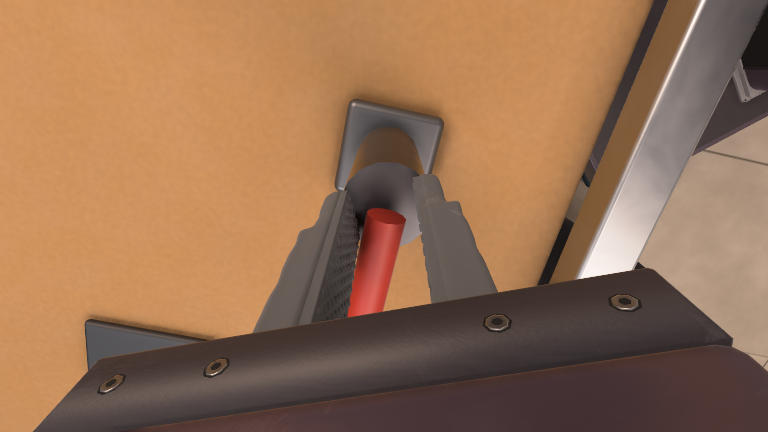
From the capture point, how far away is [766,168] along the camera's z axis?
3.633ft

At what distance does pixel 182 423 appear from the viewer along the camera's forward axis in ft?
0.200

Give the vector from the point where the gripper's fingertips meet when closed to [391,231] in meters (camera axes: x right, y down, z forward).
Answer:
(0.003, 0.011, -0.014)

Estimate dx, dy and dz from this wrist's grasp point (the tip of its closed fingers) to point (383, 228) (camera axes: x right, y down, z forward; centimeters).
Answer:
(-0.1, 1.0, -1.6)

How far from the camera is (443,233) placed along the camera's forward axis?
122 mm

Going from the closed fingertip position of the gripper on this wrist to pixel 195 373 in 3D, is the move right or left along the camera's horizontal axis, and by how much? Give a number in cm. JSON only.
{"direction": "left", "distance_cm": 3.5}

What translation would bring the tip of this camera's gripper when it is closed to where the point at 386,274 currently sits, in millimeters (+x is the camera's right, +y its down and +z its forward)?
(0, 31, -5)

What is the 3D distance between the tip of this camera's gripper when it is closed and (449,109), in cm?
13.1

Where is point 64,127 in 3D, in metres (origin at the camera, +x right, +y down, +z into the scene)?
(-0.236, -0.065, 0.293)

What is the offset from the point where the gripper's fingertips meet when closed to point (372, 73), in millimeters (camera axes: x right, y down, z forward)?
(-9, -95, 91)

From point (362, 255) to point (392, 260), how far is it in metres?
0.014

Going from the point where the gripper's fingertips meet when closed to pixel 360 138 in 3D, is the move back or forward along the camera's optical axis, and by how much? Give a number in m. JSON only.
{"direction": "forward", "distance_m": 0.095}

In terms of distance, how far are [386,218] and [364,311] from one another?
4.6 cm

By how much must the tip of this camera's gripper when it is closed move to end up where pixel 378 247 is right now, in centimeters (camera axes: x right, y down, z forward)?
(-0.3, 1.8, -1.2)

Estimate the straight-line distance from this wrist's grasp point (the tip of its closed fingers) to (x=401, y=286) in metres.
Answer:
0.166

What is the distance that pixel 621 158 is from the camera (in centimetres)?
27.0

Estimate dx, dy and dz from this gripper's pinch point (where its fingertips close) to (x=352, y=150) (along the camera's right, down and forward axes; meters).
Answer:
(-0.023, -0.043, 0.098)

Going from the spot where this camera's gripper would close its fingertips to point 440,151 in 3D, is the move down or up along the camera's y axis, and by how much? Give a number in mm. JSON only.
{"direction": "up", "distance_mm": 44}

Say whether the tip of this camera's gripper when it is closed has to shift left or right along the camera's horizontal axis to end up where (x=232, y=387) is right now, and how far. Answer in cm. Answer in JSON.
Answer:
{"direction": "left", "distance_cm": 2.6}

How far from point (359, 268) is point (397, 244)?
0.021m
